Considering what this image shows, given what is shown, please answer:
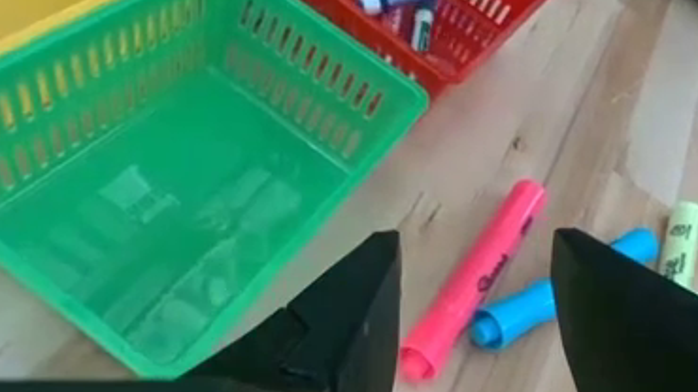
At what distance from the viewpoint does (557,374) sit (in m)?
0.26

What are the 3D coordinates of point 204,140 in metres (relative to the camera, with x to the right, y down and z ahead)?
(-0.063, -0.025, 0.279)

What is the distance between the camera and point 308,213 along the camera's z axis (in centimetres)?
27.3

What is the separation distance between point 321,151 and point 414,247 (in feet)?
0.21

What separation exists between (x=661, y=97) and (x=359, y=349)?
1.348 feet

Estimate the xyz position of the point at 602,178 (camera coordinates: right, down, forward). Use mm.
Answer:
(148, -10, 342)

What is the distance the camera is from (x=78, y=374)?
0.22 meters

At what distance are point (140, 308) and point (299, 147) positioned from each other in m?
0.10

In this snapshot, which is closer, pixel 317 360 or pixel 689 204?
pixel 317 360

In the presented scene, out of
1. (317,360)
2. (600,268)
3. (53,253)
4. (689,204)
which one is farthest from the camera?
(689,204)

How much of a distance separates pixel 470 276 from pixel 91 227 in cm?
15.0

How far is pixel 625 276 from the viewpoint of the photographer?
0.268 ft

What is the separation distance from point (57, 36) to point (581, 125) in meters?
0.28

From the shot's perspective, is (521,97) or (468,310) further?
(521,97)

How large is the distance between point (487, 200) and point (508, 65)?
11.3 centimetres

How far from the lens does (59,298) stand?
0.555ft

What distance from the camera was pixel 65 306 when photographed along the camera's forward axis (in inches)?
6.63

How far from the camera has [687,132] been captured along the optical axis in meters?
0.39

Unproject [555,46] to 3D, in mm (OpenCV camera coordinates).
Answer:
(142, -103, 402)

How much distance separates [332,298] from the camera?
3.11 inches

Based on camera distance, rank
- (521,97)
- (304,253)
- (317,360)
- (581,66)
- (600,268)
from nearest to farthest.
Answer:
(317,360)
(600,268)
(304,253)
(521,97)
(581,66)

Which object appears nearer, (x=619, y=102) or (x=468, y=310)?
(x=468, y=310)

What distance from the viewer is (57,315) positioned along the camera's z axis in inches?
8.84
